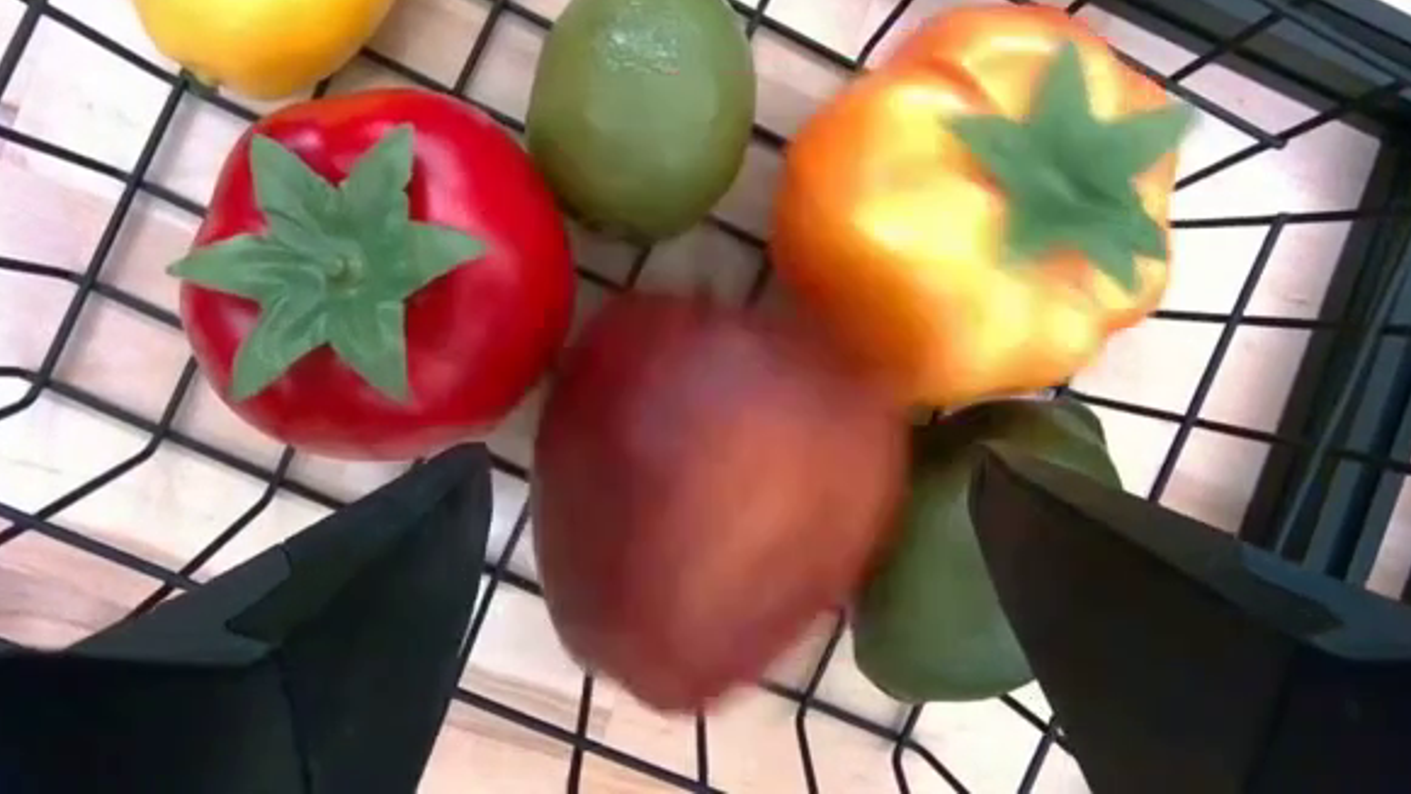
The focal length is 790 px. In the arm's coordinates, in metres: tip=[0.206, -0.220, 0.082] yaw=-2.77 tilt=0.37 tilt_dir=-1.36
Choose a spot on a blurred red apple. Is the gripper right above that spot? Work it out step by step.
Blurred red apple: at (717, 491)
Spot straight below the gripper: (731, 465)
Offset right in the picture ~ -0.003 m
Offset up in the picture ~ -0.004 m
Picture right, in the arm's axes = (cos(yaw), sin(yaw)) = (cos(-2.77), sin(-2.77)) = (-0.932, -0.363)
Picture up, in the arm's axes = (-sin(yaw), cos(yaw)) = (0.363, -0.932)
Move = offset right * picture right + offset up * picture up = -0.003 * (-0.932, -0.363) + (-0.004) * (0.363, -0.932) = (0.001, 0.005) m
Target = tip + move = (0.206, -0.220) + (0.001, 0.005) = (0.207, -0.215) m
Distance to move = sqrt(0.001**2 + 0.005**2) = 0.005 m
Lined up (within 0.02 m)? 0.005 < 0.02, so yes
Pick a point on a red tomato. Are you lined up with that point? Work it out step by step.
Red tomato: at (365, 261)
Spot straight below the gripper: (731, 465)
Offset right in the picture ~ -0.059 m
Offset up in the picture ~ 0.033 m
Picture right, in the arm's axes = (cos(yaw), sin(yaw)) = (cos(-2.77), sin(-2.77)) = (-0.932, -0.363)
Picture up, in the arm's axes = (-sin(yaw), cos(yaw)) = (0.363, -0.932)
Move = offset right * picture right + offset up * picture up = -0.059 * (-0.932, -0.363) + 0.033 * (0.363, -0.932) = (0.067, -0.009) m
Target = tip + move = (0.206, -0.220) + (0.067, -0.009) = (0.273, -0.229) m
Distance to move = sqrt(0.067**2 + (-0.009)**2) = 0.068 m
Lined up (within 0.02 m)? 0.068 >= 0.02, so no
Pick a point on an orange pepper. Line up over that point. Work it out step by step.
Orange pepper: at (987, 197)
Spot straight below the gripper: (731, 465)
Offset right in the picture ~ 0.047 m
Offset up in the picture ~ 0.047 m
Picture right, in the arm's axes = (cos(yaw), sin(yaw)) = (cos(-2.77), sin(-2.77)) = (-0.932, -0.363)
Picture up, in the arm's axes = (-sin(yaw), cos(yaw)) = (0.363, -0.932)
Move = offset right * picture right + offset up * picture up = 0.047 * (-0.932, -0.363) + 0.047 * (0.363, -0.932) = (-0.027, -0.061) m
Target = tip + move = (0.206, -0.220) + (-0.027, -0.061) = (0.179, -0.281) m
Distance to move = sqrt((-0.027)**2 + (-0.061)**2) = 0.067 m
Lined up before the move (within 0.02 m)? 0.067 >= 0.02, so no
